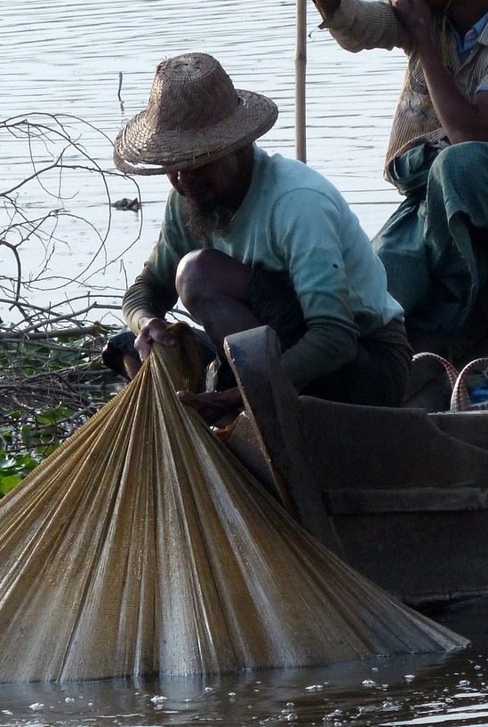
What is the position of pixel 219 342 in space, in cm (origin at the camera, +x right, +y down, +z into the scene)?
(-5, -4, 716)

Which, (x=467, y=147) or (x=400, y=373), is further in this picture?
(x=467, y=147)

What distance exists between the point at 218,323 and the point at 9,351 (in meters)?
4.18

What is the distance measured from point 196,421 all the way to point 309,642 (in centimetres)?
54

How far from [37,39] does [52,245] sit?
854cm

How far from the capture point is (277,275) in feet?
23.8

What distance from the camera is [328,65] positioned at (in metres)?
20.8

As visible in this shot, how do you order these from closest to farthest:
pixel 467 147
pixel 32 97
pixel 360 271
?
pixel 360 271
pixel 467 147
pixel 32 97

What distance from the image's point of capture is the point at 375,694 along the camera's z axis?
6355 millimetres

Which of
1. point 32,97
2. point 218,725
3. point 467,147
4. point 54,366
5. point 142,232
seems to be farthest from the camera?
point 32,97

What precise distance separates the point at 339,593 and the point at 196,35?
611 inches

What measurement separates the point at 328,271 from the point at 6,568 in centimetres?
89

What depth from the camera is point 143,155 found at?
6.95m

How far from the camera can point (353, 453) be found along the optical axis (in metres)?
6.88

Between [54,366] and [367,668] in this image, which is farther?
[54,366]

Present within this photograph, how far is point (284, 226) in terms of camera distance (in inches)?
276

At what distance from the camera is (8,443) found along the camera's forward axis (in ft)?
34.0

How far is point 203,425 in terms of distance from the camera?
268 inches

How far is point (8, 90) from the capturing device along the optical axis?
19.7m

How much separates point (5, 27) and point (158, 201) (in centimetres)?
843

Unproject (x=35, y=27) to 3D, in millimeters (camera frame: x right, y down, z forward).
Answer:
(-1443, -2318, 23823)

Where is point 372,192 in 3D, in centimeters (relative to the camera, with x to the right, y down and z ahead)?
(55, -74, 1490)

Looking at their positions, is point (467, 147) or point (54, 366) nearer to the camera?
point (467, 147)
